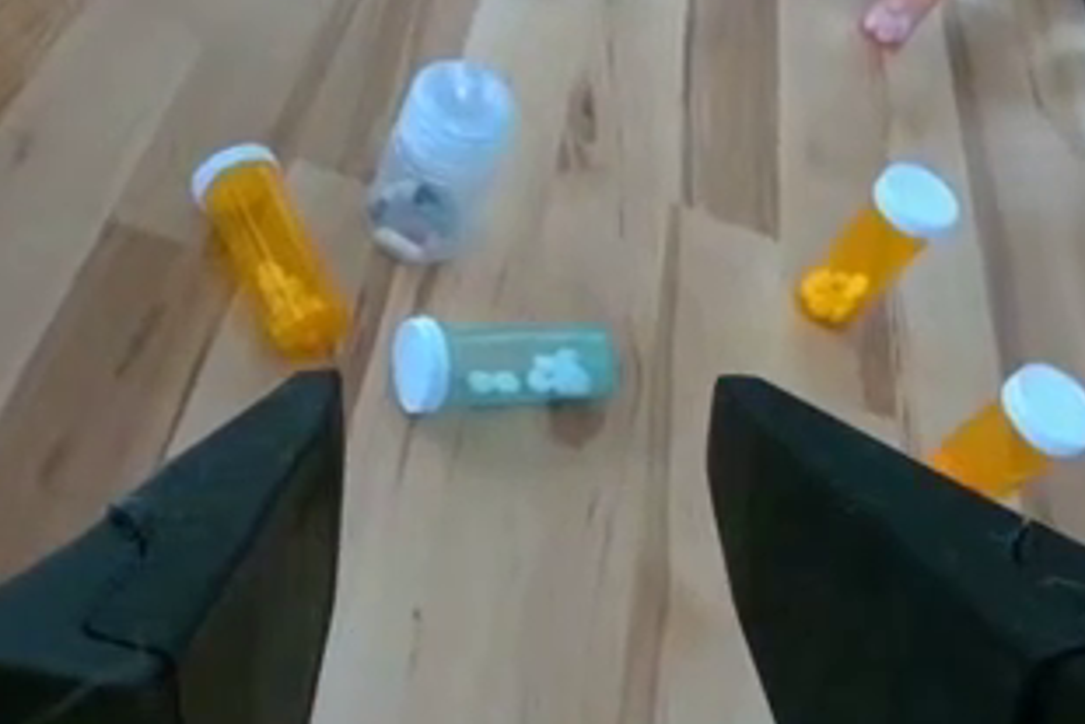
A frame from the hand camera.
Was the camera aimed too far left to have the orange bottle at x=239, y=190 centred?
no
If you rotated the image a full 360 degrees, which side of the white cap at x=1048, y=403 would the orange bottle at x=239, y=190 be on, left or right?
left
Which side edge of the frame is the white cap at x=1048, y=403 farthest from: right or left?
left
